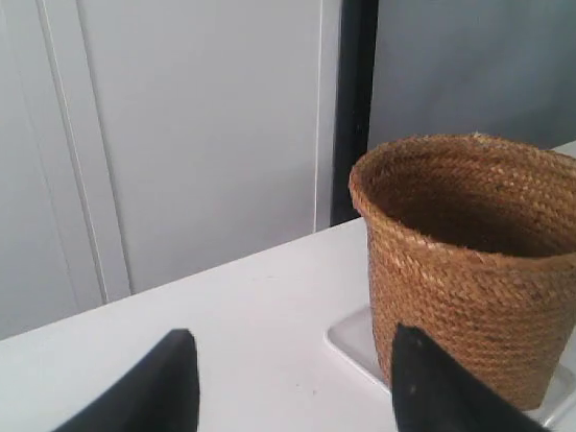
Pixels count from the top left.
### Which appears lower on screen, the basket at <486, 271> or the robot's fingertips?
In the frame, the robot's fingertips appear lower than the basket at <486, 271>.

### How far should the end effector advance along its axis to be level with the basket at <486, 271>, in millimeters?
Roughly 271 mm ahead of the tips.

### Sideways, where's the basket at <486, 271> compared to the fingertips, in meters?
It comes to 0.158 m right.

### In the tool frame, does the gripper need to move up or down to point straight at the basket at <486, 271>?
Shift down.

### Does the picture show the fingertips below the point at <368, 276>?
Yes.

